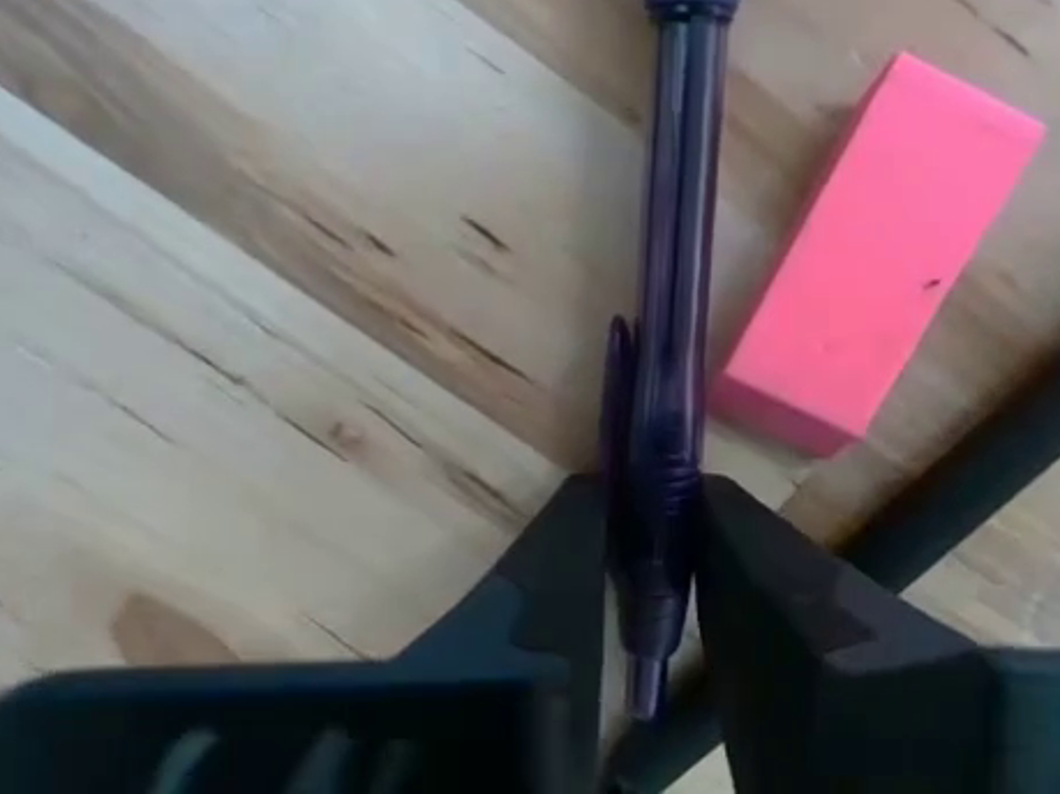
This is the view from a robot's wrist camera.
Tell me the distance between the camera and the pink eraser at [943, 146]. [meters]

0.083 meters

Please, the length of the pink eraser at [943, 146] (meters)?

0.044 meters

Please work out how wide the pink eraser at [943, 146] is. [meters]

0.018 meters

